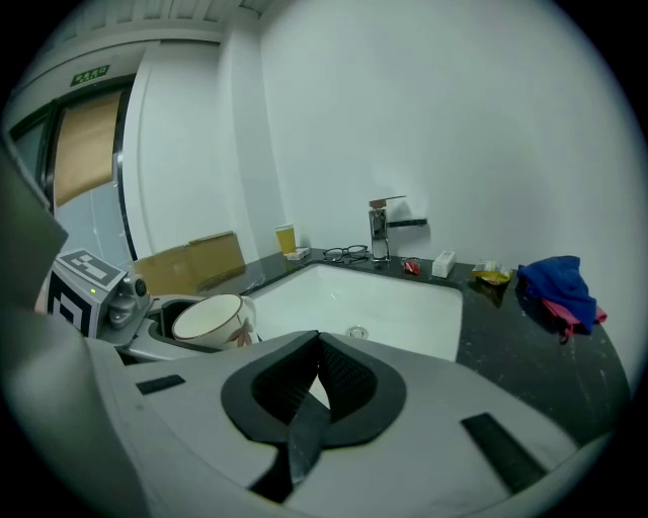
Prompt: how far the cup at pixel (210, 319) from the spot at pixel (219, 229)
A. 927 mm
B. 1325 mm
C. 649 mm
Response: A

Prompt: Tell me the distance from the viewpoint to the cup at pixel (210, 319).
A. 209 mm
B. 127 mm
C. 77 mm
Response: B

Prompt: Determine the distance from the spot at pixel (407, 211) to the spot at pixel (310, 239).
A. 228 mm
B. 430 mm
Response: B

